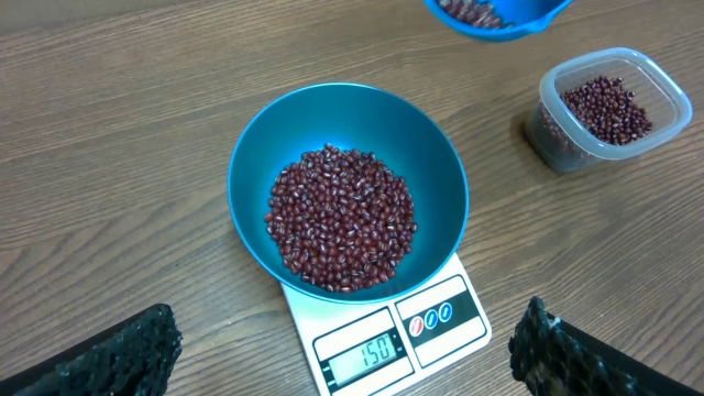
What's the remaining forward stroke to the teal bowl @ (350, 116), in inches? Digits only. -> 9.1
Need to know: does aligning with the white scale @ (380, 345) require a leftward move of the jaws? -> No.
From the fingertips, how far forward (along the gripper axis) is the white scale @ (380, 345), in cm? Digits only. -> 13.2
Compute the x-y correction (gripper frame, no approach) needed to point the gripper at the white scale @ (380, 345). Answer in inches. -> right: 0.8, down: 6.2
